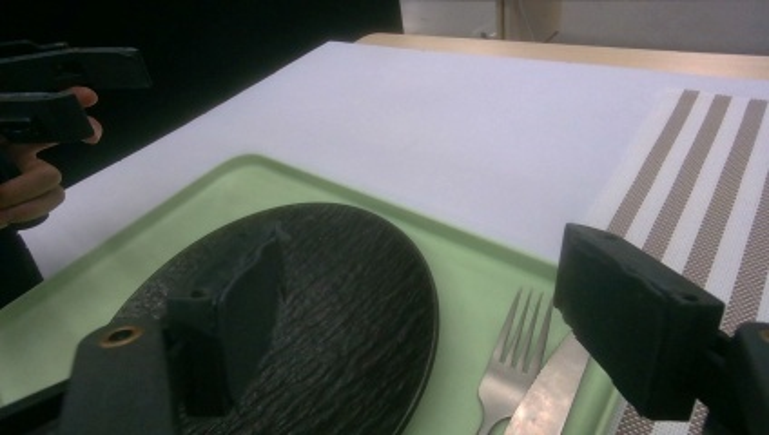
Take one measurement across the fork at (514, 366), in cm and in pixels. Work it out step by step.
Real size ≈ 2.3 cm
Edge pixels: (490, 357), (535, 375)
Size in the image = √((535 − 490)² + (375 − 357)²) = 48 px
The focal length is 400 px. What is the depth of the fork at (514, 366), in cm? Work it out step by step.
Depth = focal length × real size ÷ size in the image = 400 × 2.3 ÷ 48 = 19.2 cm
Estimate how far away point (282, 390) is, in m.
0.207
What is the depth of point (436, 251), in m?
0.267
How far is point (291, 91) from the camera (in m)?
0.515
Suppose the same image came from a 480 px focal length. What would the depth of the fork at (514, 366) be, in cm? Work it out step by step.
Depth = focal length × real size ÷ size in the image = 480 × 2.3 ÷ 48 = 23.0 cm
